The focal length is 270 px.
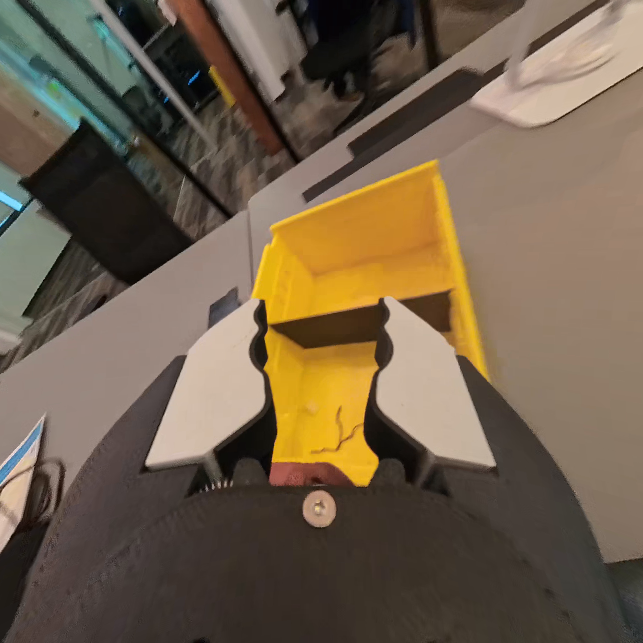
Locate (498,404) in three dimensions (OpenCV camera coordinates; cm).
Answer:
(4.8, 2.2, 7.3)

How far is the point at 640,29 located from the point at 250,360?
2.136ft

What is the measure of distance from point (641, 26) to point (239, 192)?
262.0 cm

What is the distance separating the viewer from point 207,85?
4937mm

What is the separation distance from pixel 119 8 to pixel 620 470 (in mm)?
7434

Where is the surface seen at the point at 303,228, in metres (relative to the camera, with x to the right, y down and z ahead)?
(-0.023, -0.123, 0.358)

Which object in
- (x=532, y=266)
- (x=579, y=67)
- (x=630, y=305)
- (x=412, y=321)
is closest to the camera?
(x=412, y=321)

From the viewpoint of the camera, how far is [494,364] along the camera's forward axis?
0.828ft

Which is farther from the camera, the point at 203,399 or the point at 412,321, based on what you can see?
the point at 412,321

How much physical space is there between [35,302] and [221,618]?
617.9cm

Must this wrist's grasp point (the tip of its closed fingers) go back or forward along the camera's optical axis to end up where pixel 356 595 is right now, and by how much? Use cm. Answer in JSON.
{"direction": "back", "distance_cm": 10.3}

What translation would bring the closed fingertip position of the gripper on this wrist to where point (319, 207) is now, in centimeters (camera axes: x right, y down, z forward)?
(-0.3, -13.1, 19.1)

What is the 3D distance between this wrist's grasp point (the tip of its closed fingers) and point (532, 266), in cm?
26.1

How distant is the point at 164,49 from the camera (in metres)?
4.582

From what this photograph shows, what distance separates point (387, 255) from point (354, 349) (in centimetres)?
14.3

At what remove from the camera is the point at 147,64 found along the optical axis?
9.316 ft

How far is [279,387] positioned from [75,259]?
19.107 ft

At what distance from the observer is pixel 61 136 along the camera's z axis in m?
2.581

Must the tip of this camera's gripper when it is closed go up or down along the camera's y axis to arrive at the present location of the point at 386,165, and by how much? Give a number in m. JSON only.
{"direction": "up", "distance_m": 0.269}

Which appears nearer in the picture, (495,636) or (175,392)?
(495,636)

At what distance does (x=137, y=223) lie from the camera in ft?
2.986

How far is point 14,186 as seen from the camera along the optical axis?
4399 millimetres

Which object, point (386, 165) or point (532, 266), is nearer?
point (532, 266)

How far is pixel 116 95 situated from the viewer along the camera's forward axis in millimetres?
1259

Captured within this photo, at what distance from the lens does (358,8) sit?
4.660ft

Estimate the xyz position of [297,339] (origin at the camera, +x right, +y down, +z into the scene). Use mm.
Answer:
(-30, 22, 338)

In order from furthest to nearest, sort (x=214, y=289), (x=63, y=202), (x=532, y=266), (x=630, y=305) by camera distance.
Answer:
(x=63, y=202) → (x=214, y=289) → (x=532, y=266) → (x=630, y=305)
